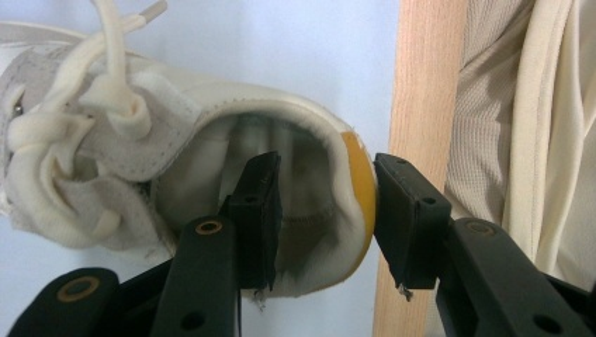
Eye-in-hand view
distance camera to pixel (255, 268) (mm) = 76
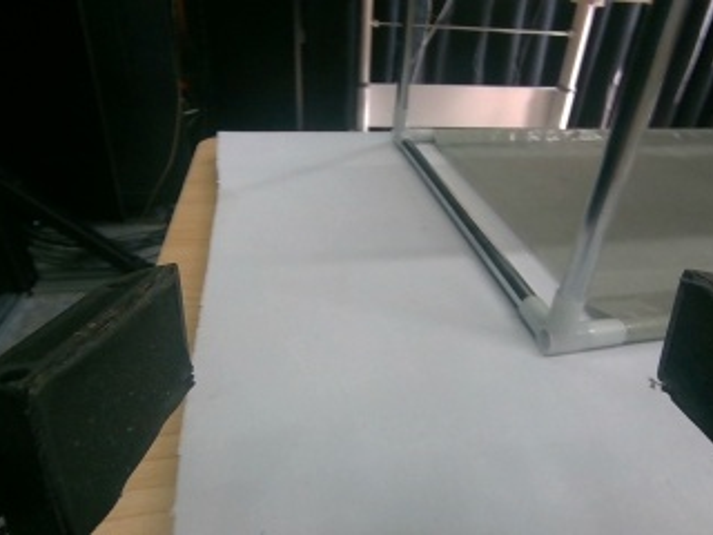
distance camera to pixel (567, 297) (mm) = 189
